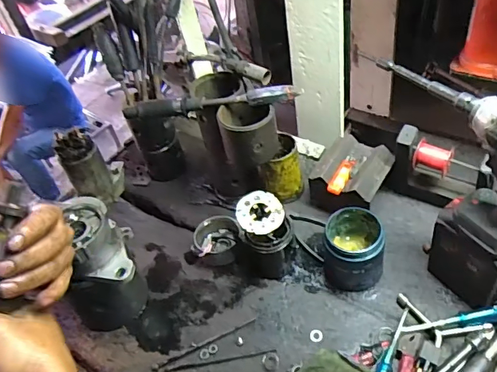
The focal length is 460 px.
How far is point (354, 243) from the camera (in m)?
0.68
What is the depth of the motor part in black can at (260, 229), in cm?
73.5
